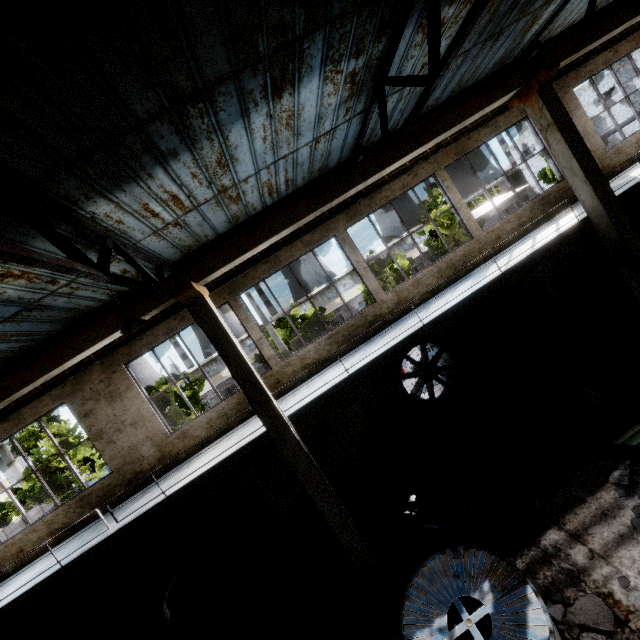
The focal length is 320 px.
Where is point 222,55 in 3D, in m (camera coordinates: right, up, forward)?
(-1.37, 3.73, 4.51)

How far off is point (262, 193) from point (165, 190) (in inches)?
129

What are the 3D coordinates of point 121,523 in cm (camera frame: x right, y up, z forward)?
(-478, -490, 771)

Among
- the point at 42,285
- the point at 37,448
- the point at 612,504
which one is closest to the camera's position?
the point at 612,504

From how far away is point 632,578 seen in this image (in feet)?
15.7

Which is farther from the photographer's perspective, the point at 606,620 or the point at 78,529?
the point at 78,529

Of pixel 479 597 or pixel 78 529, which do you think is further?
pixel 78 529

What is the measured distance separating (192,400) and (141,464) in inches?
555

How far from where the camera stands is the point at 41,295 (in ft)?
24.2

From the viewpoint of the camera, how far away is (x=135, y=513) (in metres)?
7.80

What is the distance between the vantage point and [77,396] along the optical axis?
9703mm

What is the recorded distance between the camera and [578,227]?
8797 mm

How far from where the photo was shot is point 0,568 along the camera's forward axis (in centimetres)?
945

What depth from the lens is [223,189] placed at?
7.81m

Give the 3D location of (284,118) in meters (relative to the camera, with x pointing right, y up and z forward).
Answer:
(-0.74, 4.19, 6.66)

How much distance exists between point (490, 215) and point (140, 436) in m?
36.8

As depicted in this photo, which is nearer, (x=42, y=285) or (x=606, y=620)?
(x=606, y=620)

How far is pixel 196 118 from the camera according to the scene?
528 cm

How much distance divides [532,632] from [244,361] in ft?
20.4

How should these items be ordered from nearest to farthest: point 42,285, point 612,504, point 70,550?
point 612,504 < point 42,285 < point 70,550

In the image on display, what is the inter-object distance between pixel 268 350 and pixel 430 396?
5659 millimetres

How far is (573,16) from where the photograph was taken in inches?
426

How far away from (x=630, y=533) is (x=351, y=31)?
31.7 ft
